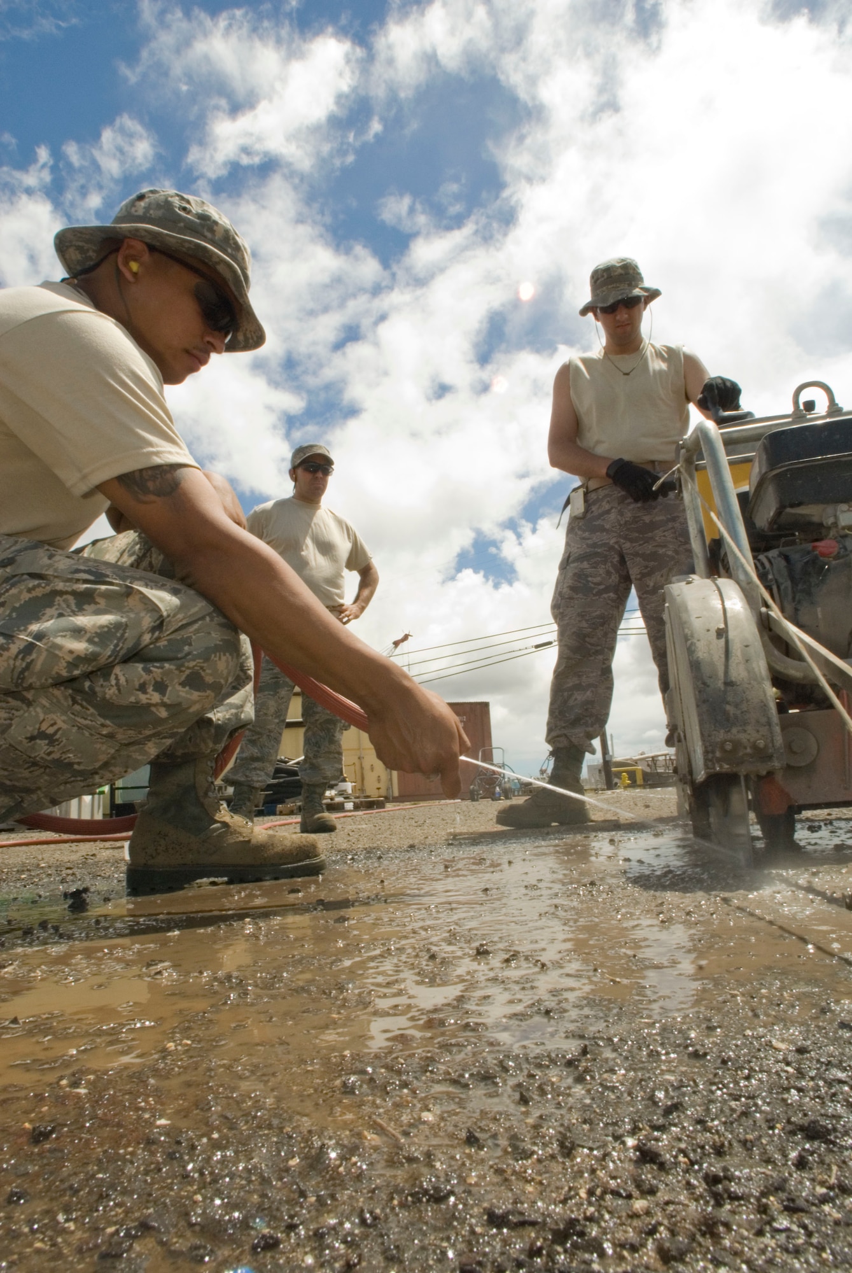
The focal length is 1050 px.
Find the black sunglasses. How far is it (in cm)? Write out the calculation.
Position in the image: (209, 298)
Edges: (149, 244), (234, 331)
Apparent span = sqrt((234 - 149)^2 + (331 - 244)^2) = 122 px
True span ≈ 18.8 cm
Distance = focal length * true span / apparent span = 1050 * 18.8 / 122 = 161.8 cm
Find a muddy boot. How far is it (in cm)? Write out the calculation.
Position in the image: (206, 836)
Edges: (137, 821), (323, 864)
Apparent span = sqrt((323 - 137)^2 + (864 - 821)^2) = 191 px
True span ≈ 31.8 cm
Distance = focal length * true span / apparent span = 1050 * 31.8 / 191 = 174.8 cm
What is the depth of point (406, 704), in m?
1.31
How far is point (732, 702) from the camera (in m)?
1.48
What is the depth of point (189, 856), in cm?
174.2
